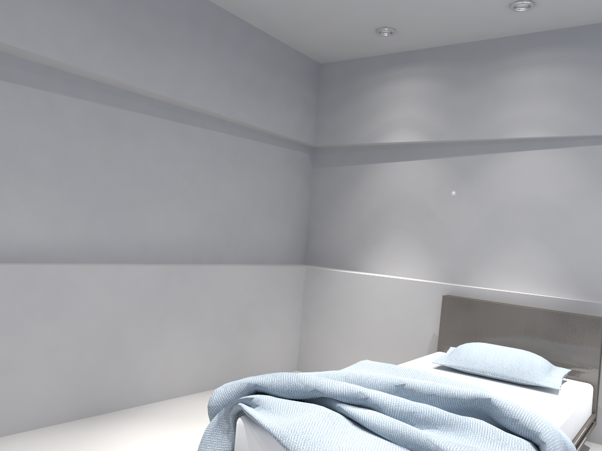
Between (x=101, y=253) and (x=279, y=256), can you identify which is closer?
(x=101, y=253)

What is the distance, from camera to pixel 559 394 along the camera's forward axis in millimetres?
2851

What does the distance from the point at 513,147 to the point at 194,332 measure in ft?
8.68

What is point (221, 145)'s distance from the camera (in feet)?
13.0

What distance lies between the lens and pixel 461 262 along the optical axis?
3975 millimetres

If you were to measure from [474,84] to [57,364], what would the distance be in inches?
134

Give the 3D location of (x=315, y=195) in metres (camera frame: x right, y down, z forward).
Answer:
(0.13, -0.28, 4.85)

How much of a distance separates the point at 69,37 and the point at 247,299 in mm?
2160

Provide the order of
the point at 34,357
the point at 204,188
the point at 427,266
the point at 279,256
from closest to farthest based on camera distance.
the point at 34,357 → the point at 204,188 → the point at 427,266 → the point at 279,256

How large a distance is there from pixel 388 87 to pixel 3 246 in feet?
10.1

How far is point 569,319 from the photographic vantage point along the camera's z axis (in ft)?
10.8

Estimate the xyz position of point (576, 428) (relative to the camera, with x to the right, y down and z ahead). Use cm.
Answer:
(145, 107, 275)

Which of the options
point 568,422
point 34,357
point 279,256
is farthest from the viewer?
point 279,256

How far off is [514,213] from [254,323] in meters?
2.11

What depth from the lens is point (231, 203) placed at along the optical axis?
161 inches

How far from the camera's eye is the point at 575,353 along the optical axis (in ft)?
10.7

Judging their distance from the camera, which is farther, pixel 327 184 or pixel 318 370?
pixel 327 184

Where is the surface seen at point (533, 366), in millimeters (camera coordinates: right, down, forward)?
(1338, 814, 3001)

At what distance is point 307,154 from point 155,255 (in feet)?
6.11

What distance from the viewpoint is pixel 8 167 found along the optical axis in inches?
109

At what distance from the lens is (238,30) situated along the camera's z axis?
3.88 meters

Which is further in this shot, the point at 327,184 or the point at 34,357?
the point at 327,184

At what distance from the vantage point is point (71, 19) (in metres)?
2.83
